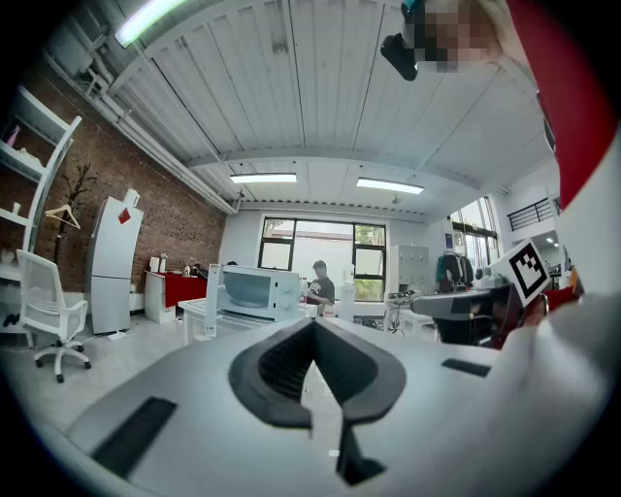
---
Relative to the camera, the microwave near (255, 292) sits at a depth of 0.71 meters.
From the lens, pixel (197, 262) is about 2.82 meters away.
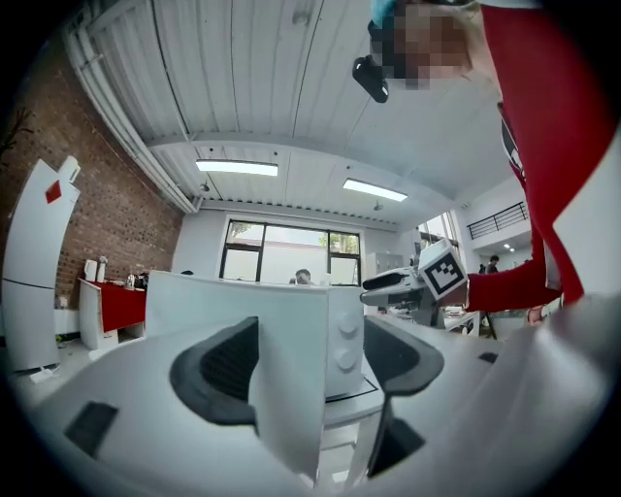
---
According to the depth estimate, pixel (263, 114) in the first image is 1.39 meters from the camera.
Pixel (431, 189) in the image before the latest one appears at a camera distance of 2.47 meters.
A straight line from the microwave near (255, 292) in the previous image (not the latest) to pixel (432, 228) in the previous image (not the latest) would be 4.99 meters long.
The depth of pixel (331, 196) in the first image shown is 3.33 meters.
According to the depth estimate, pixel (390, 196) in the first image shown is 3.03 meters from the camera.
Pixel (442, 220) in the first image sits 3.69 meters from the camera.
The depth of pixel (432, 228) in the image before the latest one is 3.66 meters.
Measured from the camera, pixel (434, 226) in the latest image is 4.91 meters away.
